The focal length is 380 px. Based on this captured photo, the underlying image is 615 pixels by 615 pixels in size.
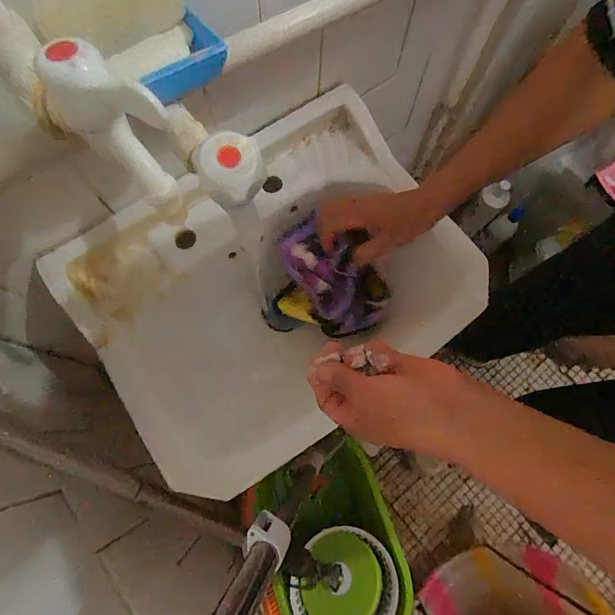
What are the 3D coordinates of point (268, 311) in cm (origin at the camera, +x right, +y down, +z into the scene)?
(-5.5, 0.5, 53.6)

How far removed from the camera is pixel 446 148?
32.41 inches

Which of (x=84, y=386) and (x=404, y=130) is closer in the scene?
(x=84, y=386)

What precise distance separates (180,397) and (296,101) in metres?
0.407

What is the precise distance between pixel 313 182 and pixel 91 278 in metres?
0.302

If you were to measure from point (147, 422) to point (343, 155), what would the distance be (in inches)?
16.47

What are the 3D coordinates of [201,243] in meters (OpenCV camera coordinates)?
(-0.134, -0.082, 0.489)

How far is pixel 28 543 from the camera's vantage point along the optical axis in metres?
0.339

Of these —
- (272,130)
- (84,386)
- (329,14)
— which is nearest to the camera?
(329,14)

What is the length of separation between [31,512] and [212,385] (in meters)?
0.212

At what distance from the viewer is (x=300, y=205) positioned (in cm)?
51.4

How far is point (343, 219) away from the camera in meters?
0.461

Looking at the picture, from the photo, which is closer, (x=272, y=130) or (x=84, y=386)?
(x=272, y=130)

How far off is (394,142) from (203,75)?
22.28 inches

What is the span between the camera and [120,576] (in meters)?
0.402

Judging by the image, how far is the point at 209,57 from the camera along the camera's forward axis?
284 millimetres

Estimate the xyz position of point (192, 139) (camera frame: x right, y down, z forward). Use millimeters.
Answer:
(-87, -127, 291)

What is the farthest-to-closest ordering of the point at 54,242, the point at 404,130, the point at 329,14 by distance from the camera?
the point at 404,130, the point at 54,242, the point at 329,14

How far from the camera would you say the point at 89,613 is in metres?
0.354

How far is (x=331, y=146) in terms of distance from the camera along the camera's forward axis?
0.521m

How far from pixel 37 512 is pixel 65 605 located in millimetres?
89

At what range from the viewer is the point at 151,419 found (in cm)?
44.5
